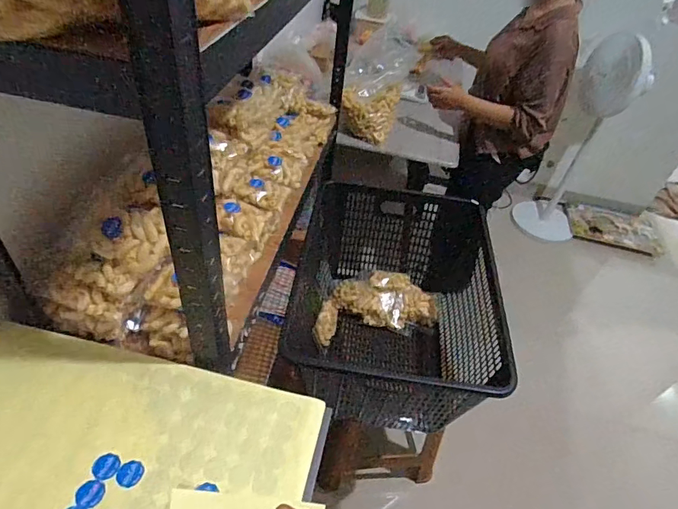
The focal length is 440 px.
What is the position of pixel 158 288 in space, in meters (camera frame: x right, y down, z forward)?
(-0.257, 0.048, 0.628)

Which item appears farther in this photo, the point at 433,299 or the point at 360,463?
the point at 360,463

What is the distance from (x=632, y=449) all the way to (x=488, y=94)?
1366mm

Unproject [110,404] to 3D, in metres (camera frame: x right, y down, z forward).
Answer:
(-0.287, 0.188, 0.550)

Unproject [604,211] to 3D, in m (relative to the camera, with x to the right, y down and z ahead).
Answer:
(1.324, -0.215, 2.193)

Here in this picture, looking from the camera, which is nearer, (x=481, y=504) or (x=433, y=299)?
(x=433, y=299)

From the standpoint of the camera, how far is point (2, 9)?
0.304 meters

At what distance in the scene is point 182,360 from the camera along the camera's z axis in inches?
24.78

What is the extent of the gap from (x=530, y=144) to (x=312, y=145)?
64.1cm

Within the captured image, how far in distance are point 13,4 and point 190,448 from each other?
0.463 metres

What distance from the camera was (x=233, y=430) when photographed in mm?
545

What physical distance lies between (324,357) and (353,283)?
21.7 cm

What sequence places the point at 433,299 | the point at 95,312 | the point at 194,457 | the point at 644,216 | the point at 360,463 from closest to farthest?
the point at 194,457 < the point at 95,312 < the point at 433,299 < the point at 360,463 < the point at 644,216

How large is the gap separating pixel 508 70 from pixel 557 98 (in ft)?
0.482

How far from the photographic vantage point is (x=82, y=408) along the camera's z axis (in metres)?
0.546

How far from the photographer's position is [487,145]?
1304 millimetres

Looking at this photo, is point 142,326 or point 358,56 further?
point 358,56

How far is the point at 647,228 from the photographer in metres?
2.154

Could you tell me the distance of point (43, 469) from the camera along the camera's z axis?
0.493 m

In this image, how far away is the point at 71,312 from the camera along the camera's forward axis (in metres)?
0.599

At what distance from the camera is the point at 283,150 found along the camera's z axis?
89.9 cm

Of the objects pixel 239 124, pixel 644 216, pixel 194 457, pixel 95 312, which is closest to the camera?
pixel 194 457

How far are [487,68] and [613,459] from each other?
1464 millimetres
